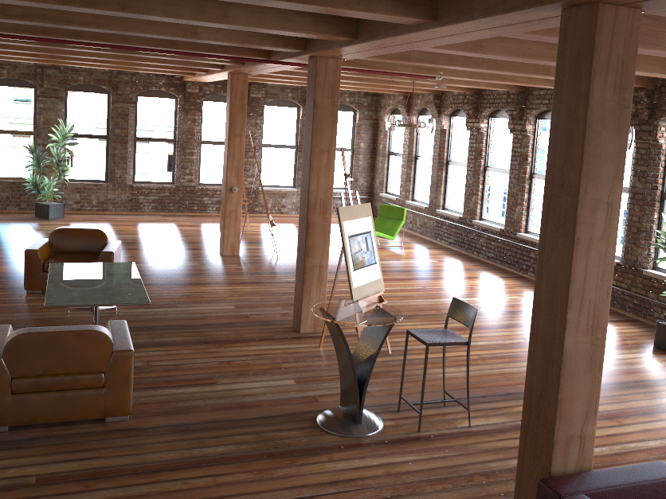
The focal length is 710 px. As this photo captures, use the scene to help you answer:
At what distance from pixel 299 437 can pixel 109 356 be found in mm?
1561

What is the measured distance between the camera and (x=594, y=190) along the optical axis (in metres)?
3.64

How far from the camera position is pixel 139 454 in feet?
16.6

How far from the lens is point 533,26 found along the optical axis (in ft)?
14.4

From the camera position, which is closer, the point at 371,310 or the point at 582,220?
the point at 582,220

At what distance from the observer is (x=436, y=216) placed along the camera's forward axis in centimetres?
1485

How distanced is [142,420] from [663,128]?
742cm

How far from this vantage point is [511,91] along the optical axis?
11.9m

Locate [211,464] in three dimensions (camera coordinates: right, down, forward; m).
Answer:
(-0.83, 1.47, 4.99)

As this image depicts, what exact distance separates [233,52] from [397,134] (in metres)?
8.90

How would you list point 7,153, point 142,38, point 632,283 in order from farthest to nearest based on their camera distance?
point 7,153, point 632,283, point 142,38

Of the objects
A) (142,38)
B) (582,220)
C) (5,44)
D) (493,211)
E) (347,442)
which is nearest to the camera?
(582,220)

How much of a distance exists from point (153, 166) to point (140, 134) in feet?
2.55

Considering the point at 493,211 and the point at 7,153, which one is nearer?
the point at 493,211

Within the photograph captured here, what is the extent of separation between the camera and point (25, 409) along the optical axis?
5290 mm

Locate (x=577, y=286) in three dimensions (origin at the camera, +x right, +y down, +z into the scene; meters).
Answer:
(1.29, 0.20, 3.71)

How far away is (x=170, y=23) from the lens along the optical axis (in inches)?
272

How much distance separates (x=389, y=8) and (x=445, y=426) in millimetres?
3318

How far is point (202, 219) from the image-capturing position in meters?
16.0

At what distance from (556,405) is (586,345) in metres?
0.36

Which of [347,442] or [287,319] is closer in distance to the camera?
[347,442]

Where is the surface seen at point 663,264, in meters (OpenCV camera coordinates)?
(4.42, 0.20, 9.37)

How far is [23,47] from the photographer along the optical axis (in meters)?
10.4
